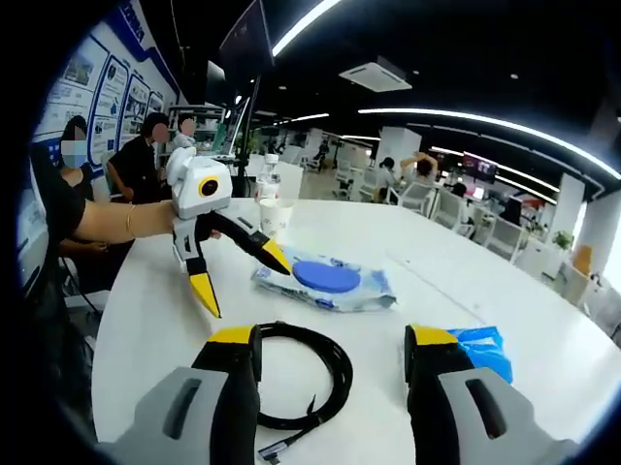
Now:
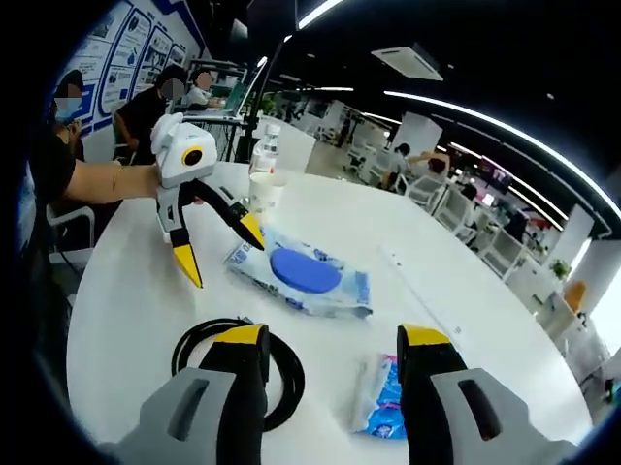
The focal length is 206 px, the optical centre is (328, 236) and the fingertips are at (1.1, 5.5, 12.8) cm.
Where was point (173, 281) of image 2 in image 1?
[192, 310]
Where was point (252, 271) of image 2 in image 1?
[279, 282]
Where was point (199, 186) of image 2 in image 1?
[216, 218]
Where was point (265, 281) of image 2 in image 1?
[294, 288]
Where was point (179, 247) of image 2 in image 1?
[196, 275]
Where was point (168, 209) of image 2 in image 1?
[185, 240]
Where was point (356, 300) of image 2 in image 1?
[379, 291]
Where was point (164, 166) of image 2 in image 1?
[181, 197]
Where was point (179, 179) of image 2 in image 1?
[196, 210]
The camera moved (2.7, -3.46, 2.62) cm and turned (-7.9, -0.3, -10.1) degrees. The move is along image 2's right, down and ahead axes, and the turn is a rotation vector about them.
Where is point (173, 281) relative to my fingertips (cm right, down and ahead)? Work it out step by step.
Match in image 1: (192, 310)
Lens distortion: too large to triangulate
Depth ≈ 20.8 cm
Right of the camera ≈ -20.4 cm
Down from the camera ≈ 5.9 cm
Offset = (right, down, depth) - fingertips = (-20.4, 5.9, 20.8) - (1.1, 5.5, 12.8) = (-21.5, 0.4, 8.0) cm
If I closed now, would that point be between the fingertips? no
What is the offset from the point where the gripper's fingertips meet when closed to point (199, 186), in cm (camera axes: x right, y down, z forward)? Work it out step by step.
Match in image 1: (216, 218)
Lens distortion: too large to triangulate
Depth ≈ 21.5 cm
Right of the camera ≈ -16.2 cm
Down from the camera ≈ -6.2 cm
Offset = (right, down, depth) - fingertips = (-16.2, -6.2, 21.5) - (1.1, 5.5, 12.8) = (-17.3, -11.7, 8.7) cm
If I closed now, would that point be between the fingertips? no
